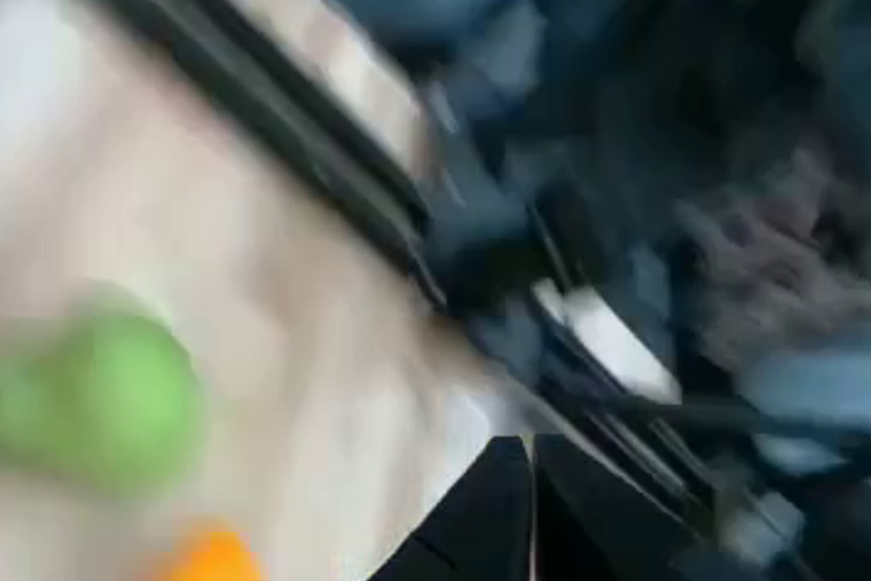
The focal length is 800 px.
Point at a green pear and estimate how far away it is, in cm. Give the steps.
Location: (84, 400)
Edges: (69, 474), (112, 305)
Size in the image = sqrt((112 - 69)**2 + (474 - 305)**2) = 174 px
True size ~ 6.7 cm
Distance from the camera = focal length * true size / size in the image = 800 * 6.7 / 174 = 30.8 cm
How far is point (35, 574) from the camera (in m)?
0.296
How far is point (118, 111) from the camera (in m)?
0.404
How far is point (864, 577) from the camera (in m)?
0.682
